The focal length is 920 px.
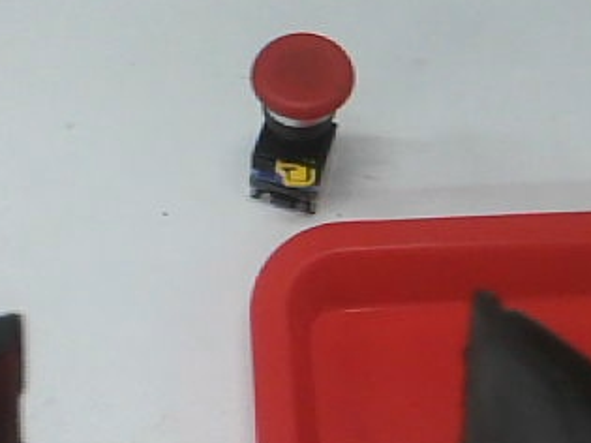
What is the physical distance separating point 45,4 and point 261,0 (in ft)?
0.347

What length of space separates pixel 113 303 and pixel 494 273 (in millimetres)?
150

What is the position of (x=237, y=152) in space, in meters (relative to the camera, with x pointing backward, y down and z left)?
(-0.404, -0.030, 0.026)

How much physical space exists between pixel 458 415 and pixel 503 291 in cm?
5.3

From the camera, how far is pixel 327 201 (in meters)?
0.395

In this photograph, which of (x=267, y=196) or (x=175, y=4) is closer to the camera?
(x=267, y=196)

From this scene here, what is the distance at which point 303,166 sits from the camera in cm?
35.9

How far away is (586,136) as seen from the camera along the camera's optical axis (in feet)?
1.376

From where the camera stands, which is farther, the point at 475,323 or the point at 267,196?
the point at 267,196

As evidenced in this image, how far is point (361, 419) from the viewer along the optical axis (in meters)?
0.348

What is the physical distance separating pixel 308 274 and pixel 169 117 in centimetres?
11.1

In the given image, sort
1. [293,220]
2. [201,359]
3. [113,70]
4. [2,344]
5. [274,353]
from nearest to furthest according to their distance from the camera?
[2,344] → [274,353] → [201,359] → [293,220] → [113,70]

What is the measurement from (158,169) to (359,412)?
5.26 inches

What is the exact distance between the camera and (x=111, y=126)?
407 mm

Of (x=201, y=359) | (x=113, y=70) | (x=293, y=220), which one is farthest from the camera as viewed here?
(x=113, y=70)

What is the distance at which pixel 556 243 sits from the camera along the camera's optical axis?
0.356m

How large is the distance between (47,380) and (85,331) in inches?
0.91

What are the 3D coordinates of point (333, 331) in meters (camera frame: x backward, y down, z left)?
(-0.364, 0.043, -0.014)

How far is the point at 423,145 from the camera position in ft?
1.353

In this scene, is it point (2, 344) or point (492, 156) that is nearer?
point (2, 344)

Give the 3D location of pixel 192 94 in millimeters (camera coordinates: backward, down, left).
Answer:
(-419, -58, 47)

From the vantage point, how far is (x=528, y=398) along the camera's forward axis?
0.100m

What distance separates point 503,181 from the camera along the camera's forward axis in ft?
1.329
